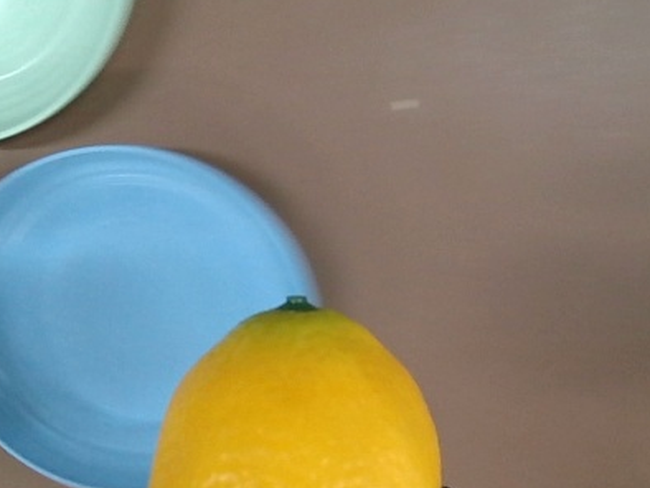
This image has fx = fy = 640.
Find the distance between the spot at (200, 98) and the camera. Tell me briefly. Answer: It's roughly 33.0 centimetres from the lens.
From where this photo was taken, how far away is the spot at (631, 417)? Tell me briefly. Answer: Close to 36.9 centimetres.
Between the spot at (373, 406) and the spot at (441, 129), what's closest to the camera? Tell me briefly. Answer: Pretty sure it's the spot at (373, 406).
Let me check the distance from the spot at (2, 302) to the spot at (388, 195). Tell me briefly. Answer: The distance is about 21.1 centimetres.
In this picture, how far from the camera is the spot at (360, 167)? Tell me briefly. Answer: It's roughly 33.8 centimetres from the lens.
